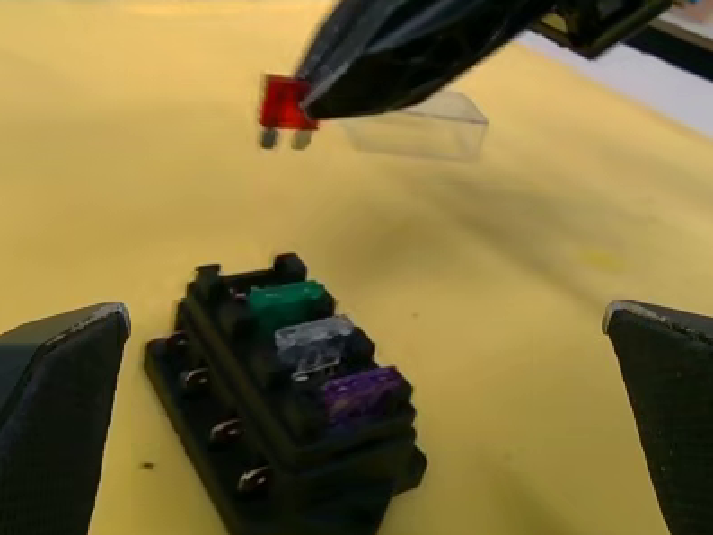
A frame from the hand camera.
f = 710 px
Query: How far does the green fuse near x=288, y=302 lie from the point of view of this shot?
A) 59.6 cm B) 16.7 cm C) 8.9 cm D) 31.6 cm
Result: B)
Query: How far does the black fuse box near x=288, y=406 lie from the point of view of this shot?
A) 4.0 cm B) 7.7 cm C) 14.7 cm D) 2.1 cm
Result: C)
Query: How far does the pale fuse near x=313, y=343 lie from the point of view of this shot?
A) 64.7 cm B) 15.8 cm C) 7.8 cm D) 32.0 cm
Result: B)
